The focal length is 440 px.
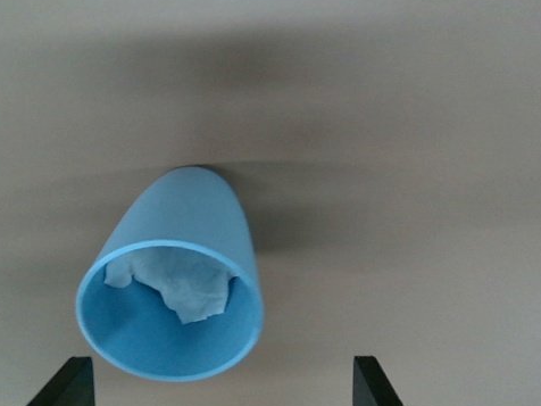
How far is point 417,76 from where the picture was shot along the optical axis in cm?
24.8

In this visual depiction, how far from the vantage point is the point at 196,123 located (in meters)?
0.25

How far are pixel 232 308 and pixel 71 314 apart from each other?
15.2 centimetres

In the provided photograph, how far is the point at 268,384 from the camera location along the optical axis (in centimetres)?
35.6

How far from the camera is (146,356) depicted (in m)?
0.21

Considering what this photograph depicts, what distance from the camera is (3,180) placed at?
0.26 m

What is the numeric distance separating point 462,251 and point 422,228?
0.121 ft

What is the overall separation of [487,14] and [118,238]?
21.8 cm

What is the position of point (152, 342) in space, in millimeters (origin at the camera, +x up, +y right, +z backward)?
(-69, -58, -216)

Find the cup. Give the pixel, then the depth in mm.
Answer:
(183,234), 174 mm

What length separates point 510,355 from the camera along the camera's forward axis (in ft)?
1.17

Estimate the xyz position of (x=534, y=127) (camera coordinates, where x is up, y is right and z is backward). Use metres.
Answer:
(0.045, 0.157, -0.267)

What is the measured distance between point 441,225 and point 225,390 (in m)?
0.21

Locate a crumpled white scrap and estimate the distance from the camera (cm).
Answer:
[174, 283], 23.4 cm

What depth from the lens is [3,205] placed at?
26.7 cm

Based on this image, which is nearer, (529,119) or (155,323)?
(155,323)

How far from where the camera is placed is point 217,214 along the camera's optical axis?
0.677 ft

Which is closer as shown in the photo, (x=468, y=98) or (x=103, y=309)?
(x=103, y=309)
